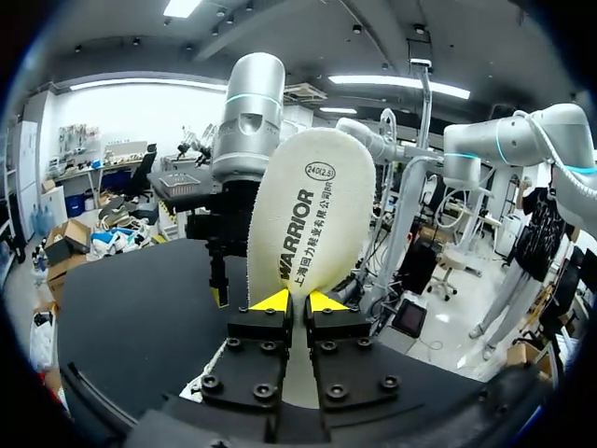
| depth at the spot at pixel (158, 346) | 25.7 cm |
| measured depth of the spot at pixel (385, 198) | 115.0 cm |
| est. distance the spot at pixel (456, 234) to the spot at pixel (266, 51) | 624.8 cm |
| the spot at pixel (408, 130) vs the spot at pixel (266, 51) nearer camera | the spot at pixel (266, 51) |
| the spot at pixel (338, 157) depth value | 11.5 cm |
